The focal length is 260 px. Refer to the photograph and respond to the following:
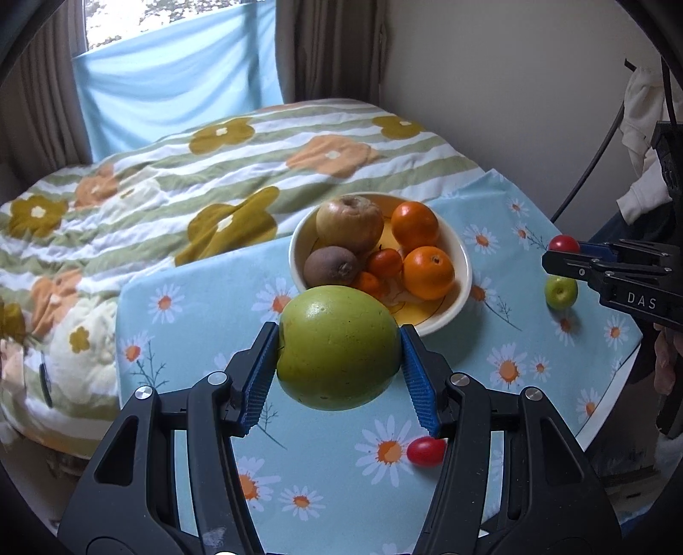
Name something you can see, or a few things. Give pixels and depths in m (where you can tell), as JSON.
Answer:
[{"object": "black cable", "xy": [600, 150]}, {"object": "large green apple", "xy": [337, 346], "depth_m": 0.095}, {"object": "cream fruit bowl", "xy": [463, 290], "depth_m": 0.252}, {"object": "small red tomato", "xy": [426, 450], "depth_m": 0.164}]

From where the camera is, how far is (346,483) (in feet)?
0.535

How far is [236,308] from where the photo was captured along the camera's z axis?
26.4 cm

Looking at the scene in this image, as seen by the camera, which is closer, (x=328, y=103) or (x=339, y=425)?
(x=339, y=425)

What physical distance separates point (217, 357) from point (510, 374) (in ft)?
1.016

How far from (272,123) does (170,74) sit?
2.346 feet

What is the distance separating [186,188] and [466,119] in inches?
42.92

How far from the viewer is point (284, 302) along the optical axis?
273mm

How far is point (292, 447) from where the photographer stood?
0.182m

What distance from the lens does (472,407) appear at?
0.204ft

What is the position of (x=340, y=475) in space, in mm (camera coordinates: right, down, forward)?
(0, 182, 167)

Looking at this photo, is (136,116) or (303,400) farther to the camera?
(136,116)

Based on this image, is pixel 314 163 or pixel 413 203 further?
pixel 314 163

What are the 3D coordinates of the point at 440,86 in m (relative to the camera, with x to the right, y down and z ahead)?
(0.448, -0.780, 0.923)

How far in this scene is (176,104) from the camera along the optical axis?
3.284 feet

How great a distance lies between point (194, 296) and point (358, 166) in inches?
24.80

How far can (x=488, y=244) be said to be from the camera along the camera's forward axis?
341mm

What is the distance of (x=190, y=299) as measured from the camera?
265mm
